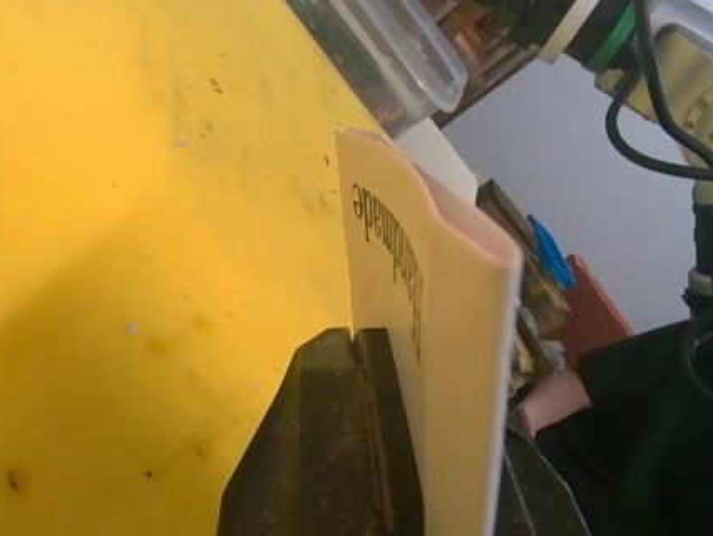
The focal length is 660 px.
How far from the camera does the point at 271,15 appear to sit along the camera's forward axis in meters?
0.33

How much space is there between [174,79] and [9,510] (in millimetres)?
149

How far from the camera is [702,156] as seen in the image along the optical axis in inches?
14.07

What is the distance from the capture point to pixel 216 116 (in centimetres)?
21.6

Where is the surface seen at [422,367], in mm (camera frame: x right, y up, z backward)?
(6, -10, -63)

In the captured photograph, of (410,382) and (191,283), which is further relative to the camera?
(191,283)

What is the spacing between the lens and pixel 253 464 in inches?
2.65

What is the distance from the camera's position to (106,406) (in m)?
0.12

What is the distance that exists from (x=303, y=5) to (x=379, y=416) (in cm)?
33.6

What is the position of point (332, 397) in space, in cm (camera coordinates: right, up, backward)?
(-0.3, -1.4, -7.2)

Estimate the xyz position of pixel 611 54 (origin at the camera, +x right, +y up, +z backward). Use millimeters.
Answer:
(137, 114, -367)

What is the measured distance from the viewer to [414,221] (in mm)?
68

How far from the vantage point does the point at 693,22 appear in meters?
0.36

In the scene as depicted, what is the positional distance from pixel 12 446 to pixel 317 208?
0.519 feet

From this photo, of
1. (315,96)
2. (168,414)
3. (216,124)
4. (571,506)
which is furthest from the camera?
(315,96)

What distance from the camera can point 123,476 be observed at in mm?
110

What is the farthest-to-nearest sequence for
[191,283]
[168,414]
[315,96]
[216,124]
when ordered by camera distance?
[315,96]
[216,124]
[191,283]
[168,414]

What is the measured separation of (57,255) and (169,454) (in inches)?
1.76

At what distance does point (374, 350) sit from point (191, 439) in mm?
66

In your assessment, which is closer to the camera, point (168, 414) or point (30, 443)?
point (30, 443)

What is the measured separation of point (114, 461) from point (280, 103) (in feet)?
0.62

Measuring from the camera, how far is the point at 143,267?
0.14 m

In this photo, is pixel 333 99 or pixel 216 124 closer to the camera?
pixel 216 124
